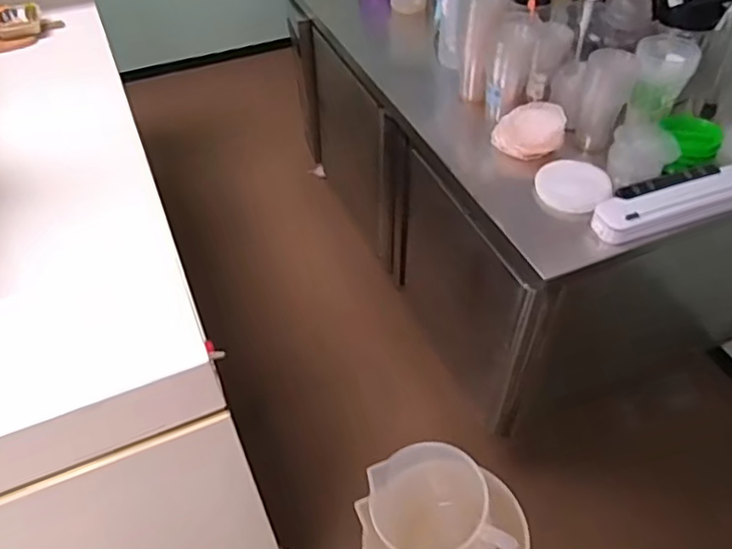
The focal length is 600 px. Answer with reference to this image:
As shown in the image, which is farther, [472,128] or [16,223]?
[472,128]

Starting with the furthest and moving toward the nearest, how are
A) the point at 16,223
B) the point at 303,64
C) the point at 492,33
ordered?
the point at 303,64 → the point at 492,33 → the point at 16,223

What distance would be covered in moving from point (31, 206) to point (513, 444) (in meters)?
1.159

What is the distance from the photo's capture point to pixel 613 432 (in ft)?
4.099

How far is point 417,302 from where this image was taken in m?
1.662

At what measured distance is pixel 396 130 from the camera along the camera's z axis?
4.777 ft

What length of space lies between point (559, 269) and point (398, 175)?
608mm

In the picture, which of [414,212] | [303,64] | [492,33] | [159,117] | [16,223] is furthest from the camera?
[159,117]

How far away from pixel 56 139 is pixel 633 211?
1.220 meters

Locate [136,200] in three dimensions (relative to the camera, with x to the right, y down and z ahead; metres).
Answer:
(-0.475, -0.154, 1.246)

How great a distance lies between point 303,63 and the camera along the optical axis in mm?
1953

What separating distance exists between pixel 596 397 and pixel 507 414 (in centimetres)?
20.9

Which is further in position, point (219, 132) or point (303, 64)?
point (219, 132)

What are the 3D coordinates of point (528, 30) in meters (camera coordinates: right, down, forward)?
(0.333, -0.501, 1.235)

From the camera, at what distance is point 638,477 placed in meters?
1.227

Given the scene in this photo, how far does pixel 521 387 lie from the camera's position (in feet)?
4.440

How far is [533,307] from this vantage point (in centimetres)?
115.7

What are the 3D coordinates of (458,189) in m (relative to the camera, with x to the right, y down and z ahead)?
(0.192, -0.177, 1.245)

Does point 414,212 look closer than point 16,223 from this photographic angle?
No

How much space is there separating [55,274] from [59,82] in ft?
2.220

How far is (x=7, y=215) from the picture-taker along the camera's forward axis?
1.205 metres

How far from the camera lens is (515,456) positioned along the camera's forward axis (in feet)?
4.532

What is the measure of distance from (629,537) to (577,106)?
0.899 m
